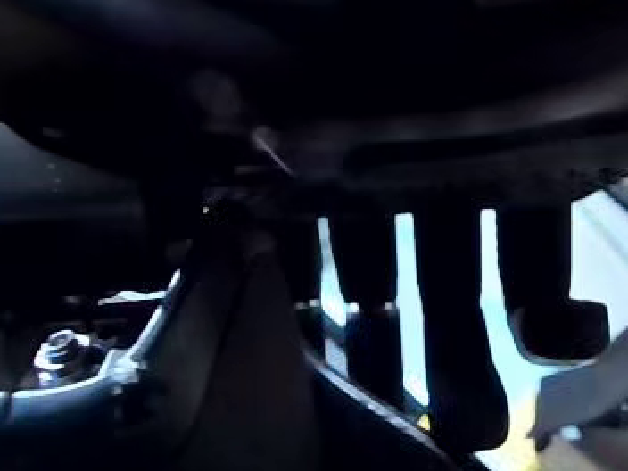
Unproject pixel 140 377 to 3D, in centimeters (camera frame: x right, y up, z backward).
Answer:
(-1.7, -1.4, -5.3)

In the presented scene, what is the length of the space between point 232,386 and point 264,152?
2.8cm

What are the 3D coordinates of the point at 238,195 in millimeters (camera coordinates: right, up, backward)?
(-10, 5, -72)

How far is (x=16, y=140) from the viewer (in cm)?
6.9

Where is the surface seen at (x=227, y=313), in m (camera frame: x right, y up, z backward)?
(-0.010, -0.009, -0.065)

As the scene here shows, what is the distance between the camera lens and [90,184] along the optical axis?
0.07 m

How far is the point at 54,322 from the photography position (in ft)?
0.22

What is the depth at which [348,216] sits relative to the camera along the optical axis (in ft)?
0.27

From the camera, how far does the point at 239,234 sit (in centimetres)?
7.2

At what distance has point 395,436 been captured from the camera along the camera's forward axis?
0.08 meters

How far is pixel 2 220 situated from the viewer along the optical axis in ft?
0.23

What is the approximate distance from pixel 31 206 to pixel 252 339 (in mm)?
31

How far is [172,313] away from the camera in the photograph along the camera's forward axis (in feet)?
0.19

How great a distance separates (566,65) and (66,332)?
2.51 inches

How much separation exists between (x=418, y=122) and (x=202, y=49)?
2.4cm

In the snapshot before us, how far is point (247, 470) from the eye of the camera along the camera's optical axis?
0.06 m

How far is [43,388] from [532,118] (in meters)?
0.06
